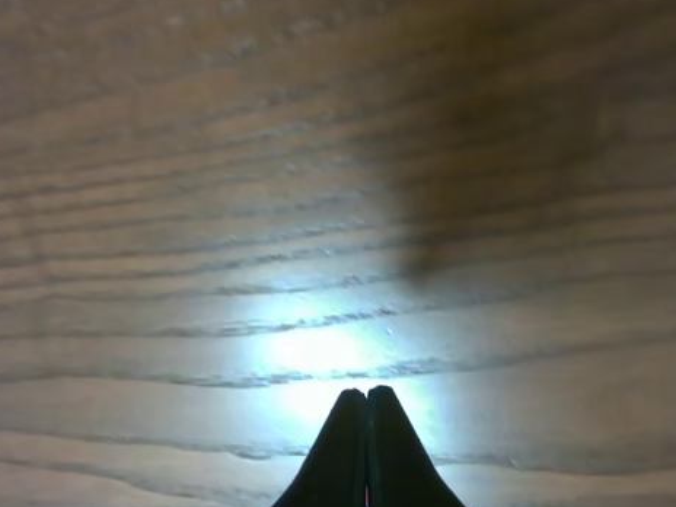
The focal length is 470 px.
(1) The spot at pixel (529, 257) is how far from the camera? No need to be exact.
Solution: 0.10 metres
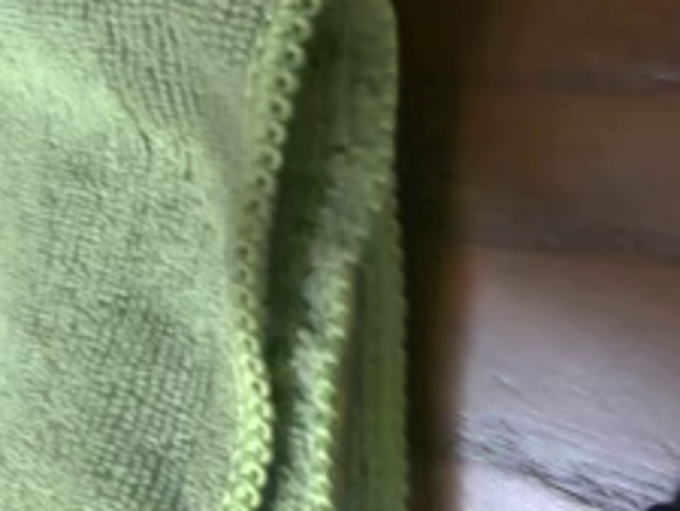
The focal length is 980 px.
(2) The spot at pixel (333, 421) is how far from the camera? No need to be exact.
Solution: 0.11 metres
